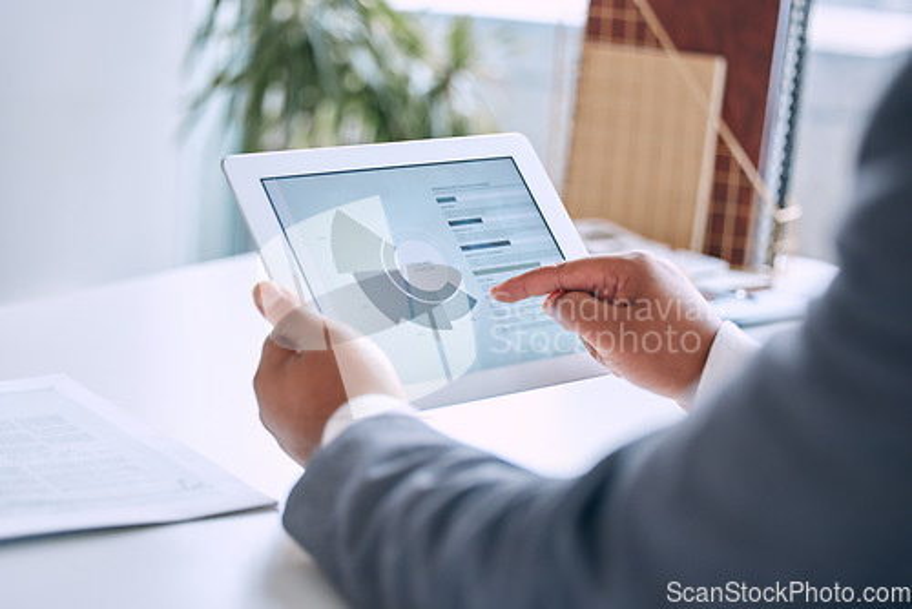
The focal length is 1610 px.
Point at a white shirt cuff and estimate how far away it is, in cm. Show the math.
Position in the image: (362, 412)
Edges: (323, 427), (402, 400)
Apparent span = sqrt((402 - 323)**2 + (427 - 400)**2) = 83 px
True span ~ 4.7 cm
Depth = focal length * true span / apparent span = 1610 * 4.7 / 83 = 91.2 cm
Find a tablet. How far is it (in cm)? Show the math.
Position in the image: (424, 256)
Edges: (227, 157), (602, 369)
Apparent span = sqrt((602 - 227)**2 + (369 - 157)**2) = 431 px
True span ~ 28.1 cm
Depth = focal length * true span / apparent span = 1610 * 28.1 / 431 = 105.0 cm
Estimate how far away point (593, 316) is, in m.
1.08
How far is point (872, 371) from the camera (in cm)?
66.2
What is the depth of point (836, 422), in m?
0.67
